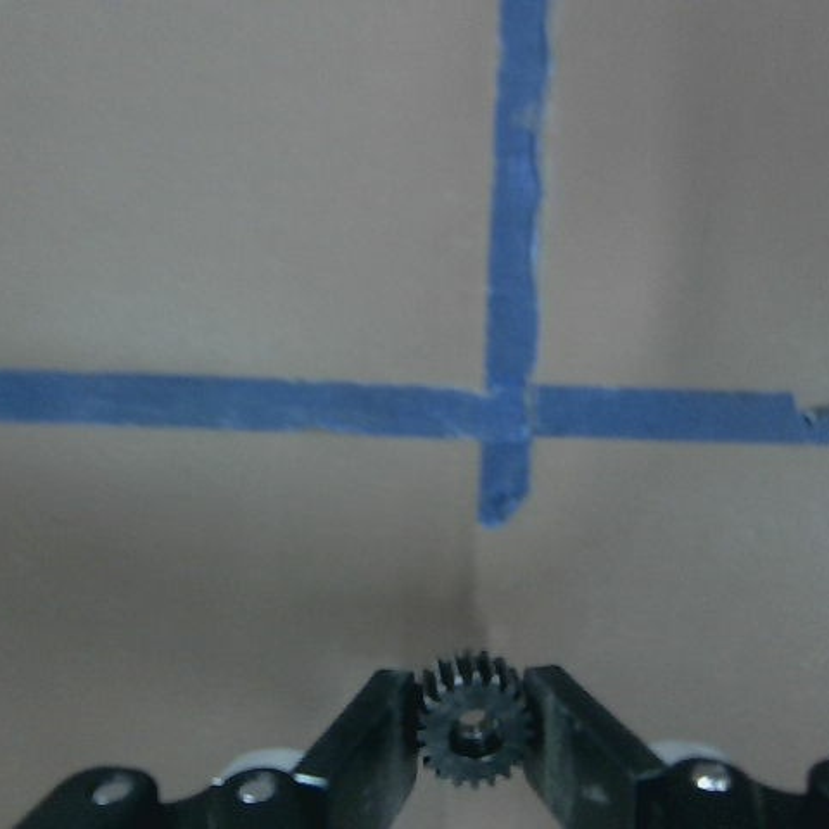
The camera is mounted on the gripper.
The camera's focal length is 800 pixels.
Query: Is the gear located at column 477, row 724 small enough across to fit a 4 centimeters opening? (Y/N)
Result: Y
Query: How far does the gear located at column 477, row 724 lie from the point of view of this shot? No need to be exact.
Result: Its depth is about 14 centimeters.
